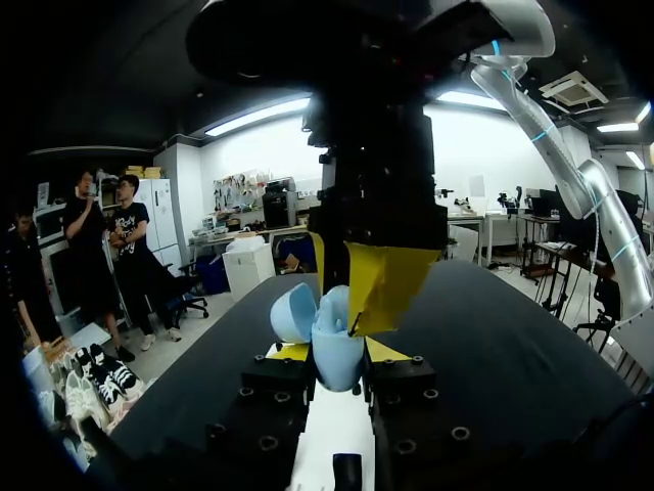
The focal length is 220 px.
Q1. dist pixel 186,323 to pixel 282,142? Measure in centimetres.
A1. Roughly 286.2 cm in a straight line.

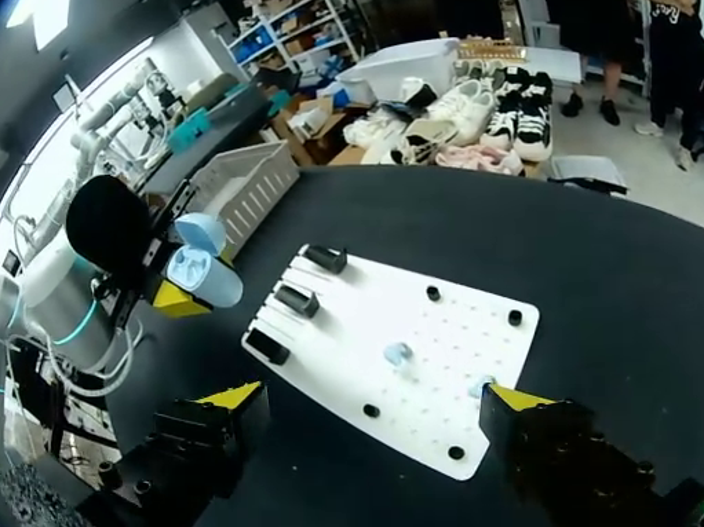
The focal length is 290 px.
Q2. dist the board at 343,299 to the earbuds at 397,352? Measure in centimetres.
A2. Roughly 10.7 cm in a straight line.

